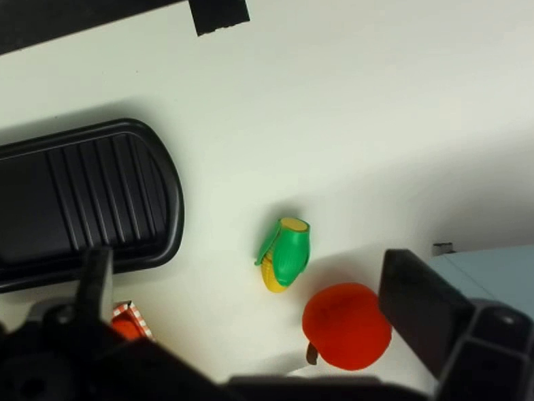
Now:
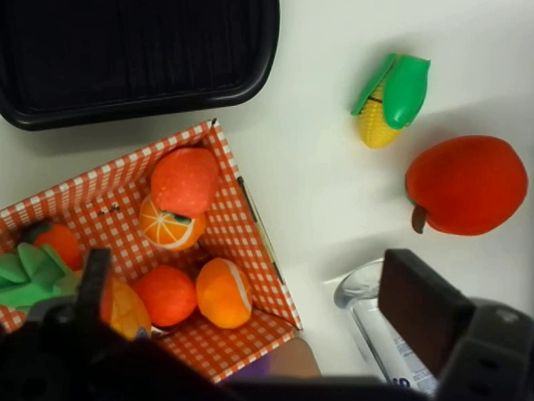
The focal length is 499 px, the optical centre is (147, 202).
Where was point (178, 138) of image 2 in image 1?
hidden
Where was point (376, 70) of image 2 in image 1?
[270, 229]
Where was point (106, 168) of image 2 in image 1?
hidden
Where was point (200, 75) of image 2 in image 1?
[128, 237]
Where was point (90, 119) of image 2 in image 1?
[41, 283]
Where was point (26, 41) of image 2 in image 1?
out of view
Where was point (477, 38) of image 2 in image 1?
[354, 196]
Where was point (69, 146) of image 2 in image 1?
[31, 295]
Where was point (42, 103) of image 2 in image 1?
[5, 265]
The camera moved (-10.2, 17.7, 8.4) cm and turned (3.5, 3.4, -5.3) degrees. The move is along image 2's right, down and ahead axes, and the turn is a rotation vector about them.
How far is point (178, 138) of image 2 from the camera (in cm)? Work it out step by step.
Match in image 1: hidden, so can't triangulate
Depth by eye ~ 36.0 cm
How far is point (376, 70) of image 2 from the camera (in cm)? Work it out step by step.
Match in image 1: (270, 229)
Lens distortion: small
Without the rotation = (270, 229) rotated by (-3.5, -3.4, 5.3) degrees = (235, 269)
Shift in y = 269 - 70 = 199 px
Pixels from centre = 269 - 202 = 67 px
Depth = (focal length * move down - pixels from centre * move ahead) / shift = (499 * 17.7 - 67 * 8.4) / 199 = (8832.3 - 562.8) / 199 = 8269.5 / 199 = 41.6 cm
